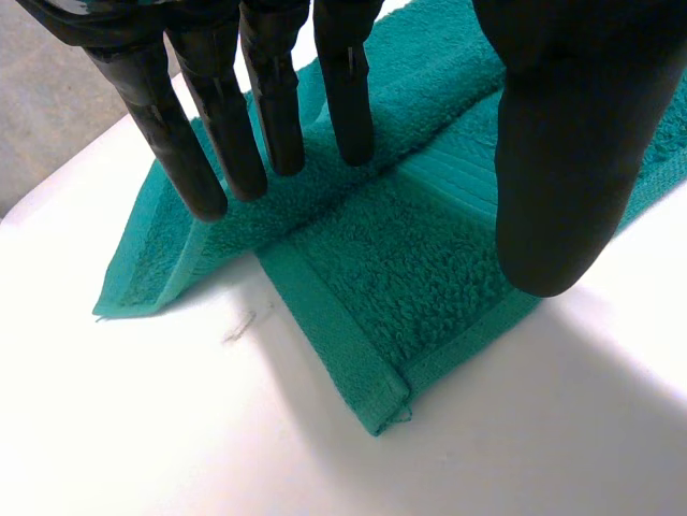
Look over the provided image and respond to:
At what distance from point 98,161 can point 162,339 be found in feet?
1.361

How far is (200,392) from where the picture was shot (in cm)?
15.6

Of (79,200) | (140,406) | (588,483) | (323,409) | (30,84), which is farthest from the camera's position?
(30,84)

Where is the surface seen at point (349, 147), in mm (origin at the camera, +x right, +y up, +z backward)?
(2, 43, -159)

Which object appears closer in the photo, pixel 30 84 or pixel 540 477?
pixel 540 477

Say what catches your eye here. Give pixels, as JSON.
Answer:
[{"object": "towel", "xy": [408, 268]}]

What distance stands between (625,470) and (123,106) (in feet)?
2.288

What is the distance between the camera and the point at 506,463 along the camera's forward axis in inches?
3.79

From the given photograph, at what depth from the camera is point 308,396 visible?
0.132m

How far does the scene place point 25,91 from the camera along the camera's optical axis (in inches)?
21.69

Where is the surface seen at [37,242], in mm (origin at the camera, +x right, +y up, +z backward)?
(-303, 19, -412)

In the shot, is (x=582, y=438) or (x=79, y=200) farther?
(x=79, y=200)

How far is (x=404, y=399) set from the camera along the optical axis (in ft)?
0.380

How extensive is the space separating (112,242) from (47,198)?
295mm

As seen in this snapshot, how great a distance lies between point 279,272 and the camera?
17.0 centimetres

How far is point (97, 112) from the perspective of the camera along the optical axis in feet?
1.956

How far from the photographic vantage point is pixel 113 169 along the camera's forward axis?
44.1 centimetres

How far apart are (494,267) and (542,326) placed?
2.5 centimetres
